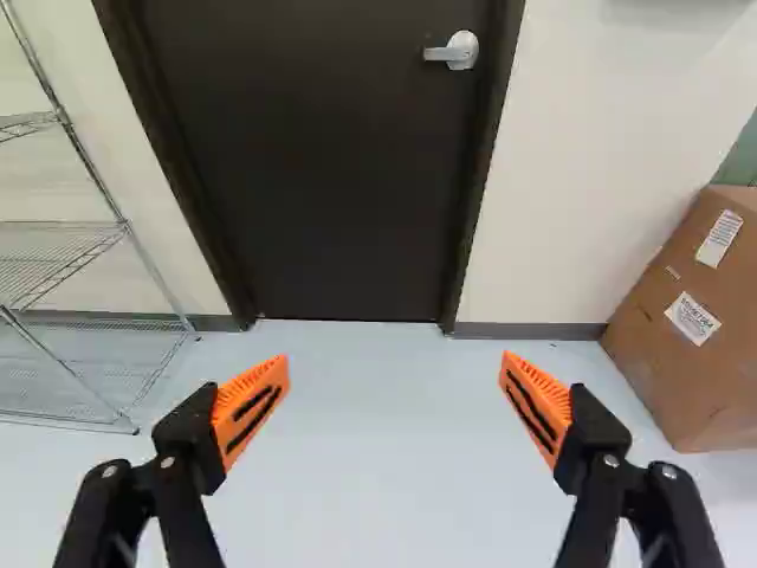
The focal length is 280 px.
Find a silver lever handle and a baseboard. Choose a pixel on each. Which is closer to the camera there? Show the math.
Silver lever handle: at (454, 51), depth ≈ 71.8 cm
Baseboard: at (534, 333), depth ≈ 134.4 cm
Compare the depths: 71.8 < 134.4
Closer: silver lever handle
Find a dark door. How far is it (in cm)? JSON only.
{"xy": [318, 166], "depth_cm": 98.1}
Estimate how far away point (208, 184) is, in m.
1.02
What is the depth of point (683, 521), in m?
0.08
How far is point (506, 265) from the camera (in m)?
1.16
